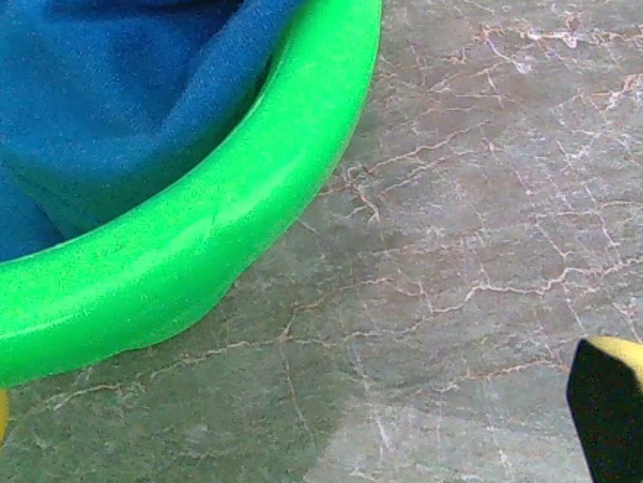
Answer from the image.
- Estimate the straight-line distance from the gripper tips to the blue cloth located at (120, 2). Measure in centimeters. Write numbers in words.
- Eight centimetres.
